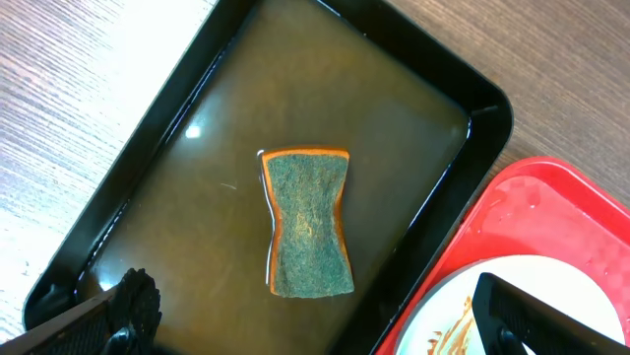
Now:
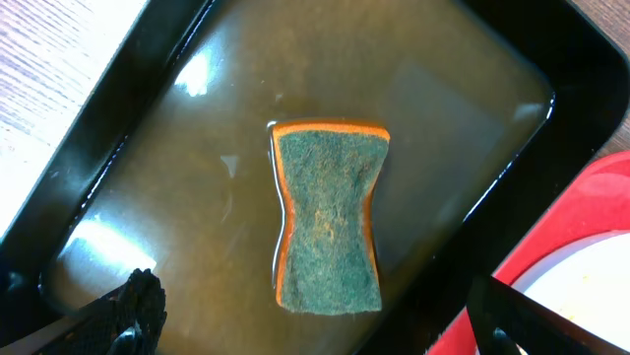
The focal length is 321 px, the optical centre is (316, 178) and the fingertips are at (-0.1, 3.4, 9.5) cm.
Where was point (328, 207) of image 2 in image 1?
[306, 210]
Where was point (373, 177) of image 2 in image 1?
[339, 186]
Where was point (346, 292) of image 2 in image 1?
[325, 278]
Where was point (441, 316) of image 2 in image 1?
[401, 293]
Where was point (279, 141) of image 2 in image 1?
[267, 163]
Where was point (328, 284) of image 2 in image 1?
[310, 271]
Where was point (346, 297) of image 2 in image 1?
[325, 282]
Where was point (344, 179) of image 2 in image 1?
[316, 189]
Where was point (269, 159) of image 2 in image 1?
[260, 181]
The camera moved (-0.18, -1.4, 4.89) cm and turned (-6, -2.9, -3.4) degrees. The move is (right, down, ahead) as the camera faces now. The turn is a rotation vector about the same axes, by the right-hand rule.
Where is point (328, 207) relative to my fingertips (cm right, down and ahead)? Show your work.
In image 1: (306, 210)
Lens distortion: small
With the camera's turn undone = (306, 210) rotated by (6, 2.9, 3.4) degrees = (321, 176)
Parallax in y = 176 - 207 = -31 px
Pixels from centre = 176 - 178 = -2 px
Depth = (focal length * move down - pixels from centre * move ahead) / parallax = (321 * (-1.4) - (-2) * 4.89) / (-31) = (-449.4 - (-9.78)) / (-31) = -439.62 / (-31) = 14.2 cm
Right of the camera = (x - centre x) * depth / focal length = (328 - 316) * 14.2 / 321 = 0.5 cm
Down from the camera = (y - centre y) * depth / focal length = (207 - 178) * 14.2 / 321 = 1.3 cm
From the fingertips = (right, down, depth) - fingertips = (0.5, 1.3, 14.2) - (-0.1, 3.4, 9.5) = (0.6, -2.1, 4.7) cm
Would closing now pinch that exact spot? no
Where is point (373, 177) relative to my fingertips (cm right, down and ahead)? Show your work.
In image 1: (339, 186)
Lens distortion: small
With the camera's turn undone = (339, 186) rotated by (6, 2.9, 3.4) degrees = (356, 154)
Parallax in y = 154 - 177 = -23 px
Pixels from centre = 154 - 178 = -24 px
Depth = (focal length * move down - pixels from centre * move ahead) / parallax = (321 * (-1.4) - (-24) * 4.89) / (-23) = (-449.4 - (-117.36)) / (-23) = -332.04 / (-23) = 14.4 cm
Right of the camera = (x - centre x) * depth / focal length = (373 - 316) * 14.4 / 321 = 2.6 cm
Down from the camera = (y - centre y) * depth / focal length = (177 - 178) * 14.4 / 321 = 0.0 cm
From the fingertips = (right, down, depth) - fingertips = (2.6, 0.0, 14.4) - (-0.1, 3.4, 9.5) = (2.7, -3.4, 4.9) cm
Would closing now pinch that exact spot? no
